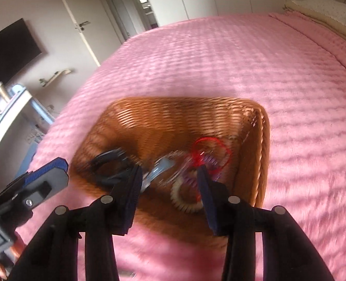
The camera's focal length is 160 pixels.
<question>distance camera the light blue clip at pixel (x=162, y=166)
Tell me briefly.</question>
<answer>It's about 22.2 cm away.</answer>
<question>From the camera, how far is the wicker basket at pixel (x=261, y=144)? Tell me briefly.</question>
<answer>It's 16.2 cm away.</answer>
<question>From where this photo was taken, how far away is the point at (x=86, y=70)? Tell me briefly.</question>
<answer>Maybe 175.5 cm.</answer>
